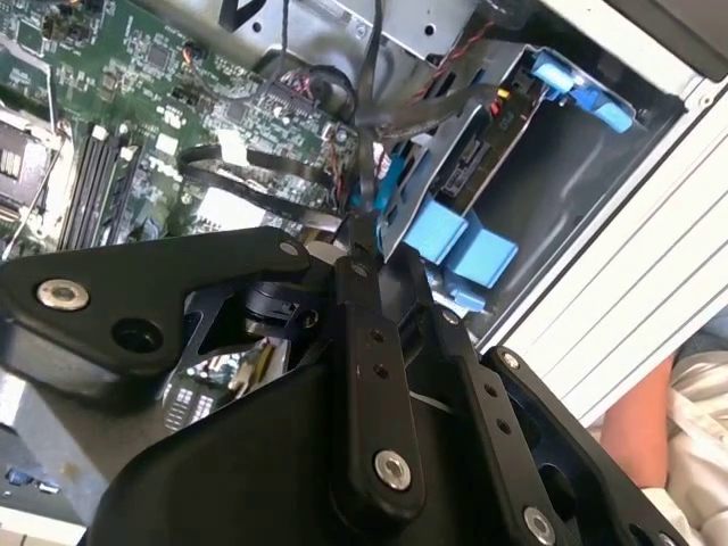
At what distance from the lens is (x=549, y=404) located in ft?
0.340

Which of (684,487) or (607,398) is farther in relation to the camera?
(684,487)

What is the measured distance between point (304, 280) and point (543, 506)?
0.069 meters

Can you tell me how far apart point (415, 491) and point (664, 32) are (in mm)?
183

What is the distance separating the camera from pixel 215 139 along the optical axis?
0.320 metres

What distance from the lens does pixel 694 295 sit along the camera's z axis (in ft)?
1.384

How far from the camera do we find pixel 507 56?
18.6cm

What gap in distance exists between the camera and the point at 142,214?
1.133 ft

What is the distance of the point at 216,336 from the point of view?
0.322 feet

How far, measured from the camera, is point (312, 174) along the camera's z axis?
21.7 cm

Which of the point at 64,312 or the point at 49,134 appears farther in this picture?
the point at 49,134

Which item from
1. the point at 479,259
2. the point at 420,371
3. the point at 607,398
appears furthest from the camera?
the point at 607,398

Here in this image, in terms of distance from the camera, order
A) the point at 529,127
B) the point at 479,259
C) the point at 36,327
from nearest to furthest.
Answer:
the point at 36,327, the point at 479,259, the point at 529,127

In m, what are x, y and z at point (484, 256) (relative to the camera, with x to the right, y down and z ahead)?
(0.059, -0.008, 0.219)

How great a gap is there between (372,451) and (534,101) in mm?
175

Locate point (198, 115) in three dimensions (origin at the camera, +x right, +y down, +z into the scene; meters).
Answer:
(-0.115, -0.109, 0.312)

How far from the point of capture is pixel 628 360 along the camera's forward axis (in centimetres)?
46.0

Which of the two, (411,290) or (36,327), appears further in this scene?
(411,290)

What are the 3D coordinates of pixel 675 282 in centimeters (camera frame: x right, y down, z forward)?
(29.0, 1.0, 41.4)

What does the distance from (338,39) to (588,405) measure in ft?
1.453

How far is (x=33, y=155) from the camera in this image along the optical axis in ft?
1.049

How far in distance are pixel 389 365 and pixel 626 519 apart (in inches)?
1.95

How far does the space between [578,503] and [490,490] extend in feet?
0.100
